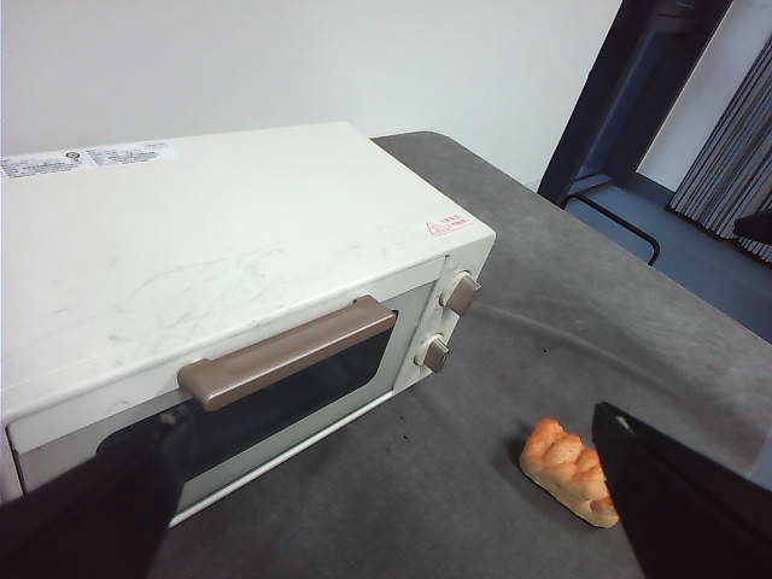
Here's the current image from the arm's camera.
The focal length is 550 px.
After swapping the bread near [556, 461] with the beige handle near [221, 380], is the beige handle near [221, 380] on the left or right side of the bread near [556, 461], as seen by the camera?
right
Were the bread near [556, 461] dragged directly away from the gripper, would it drift right or left in this view?
right
Moving the beige handle near [221, 380] the least distance sideways to touch a side border, which border, left or right, would it touch?
left
Moving straight from the camera at a steady speed, which of the beige handle near [221, 380] or the bread near [556, 461] would be reached later?
the bread
